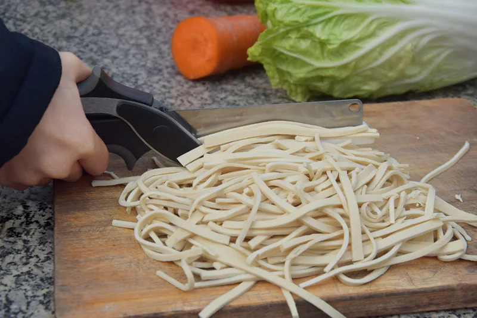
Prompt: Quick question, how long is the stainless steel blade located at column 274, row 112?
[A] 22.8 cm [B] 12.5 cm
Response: B

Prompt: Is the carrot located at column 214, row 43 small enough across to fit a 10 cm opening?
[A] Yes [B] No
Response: A

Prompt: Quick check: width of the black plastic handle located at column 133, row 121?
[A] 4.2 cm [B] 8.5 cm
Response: A

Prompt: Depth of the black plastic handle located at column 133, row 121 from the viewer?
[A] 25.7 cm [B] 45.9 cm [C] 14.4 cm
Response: B

